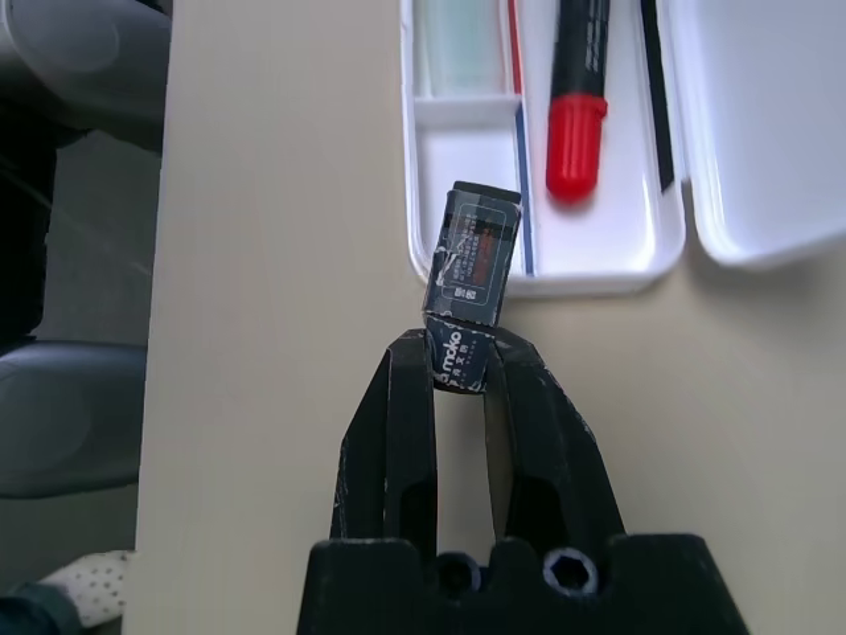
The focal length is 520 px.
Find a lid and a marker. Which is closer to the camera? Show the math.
Lid: pixel (759, 78), depth ≈ 14.5 cm
Marker: pixel (576, 99), depth ≈ 16.6 cm
Compare the depths: 14.5 < 16.6
Closer: lid
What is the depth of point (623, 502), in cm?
15.8
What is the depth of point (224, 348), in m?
0.166
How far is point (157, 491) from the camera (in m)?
0.158
